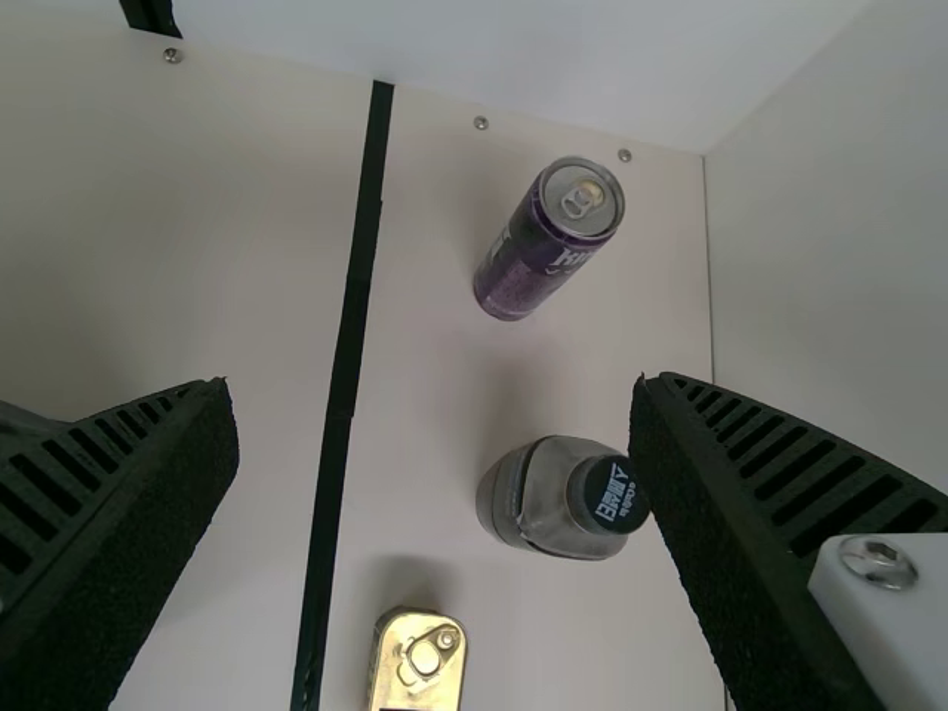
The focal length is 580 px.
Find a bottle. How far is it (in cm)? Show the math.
Position in the image: (565, 496)
Endpoints: (552, 555), (577, 438)
Size in the image = √((577 − 552)² + (555 − 438)²) = 120 px
Real size ≈ 6.5 cm
Distance from the camera = focal length × real size / size in the image = 580 × 6.5 / 120 = 31.4 cm
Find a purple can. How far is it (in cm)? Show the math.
Position in the image: (571, 211)
Endpoints: (511, 218), (581, 263)
Size in the image = √((581 − 511)² + (263 − 218)²) = 83 px
Real size ≈ 5.2 cm
Distance from the camera = focal length × real size / size in the image = 580 × 5.2 / 83 = 36.3 cm
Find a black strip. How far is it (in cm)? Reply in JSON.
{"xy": [344, 385], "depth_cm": 42.9}
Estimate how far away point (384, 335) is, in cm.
44.6
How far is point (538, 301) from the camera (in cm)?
43.5
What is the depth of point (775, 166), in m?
0.470
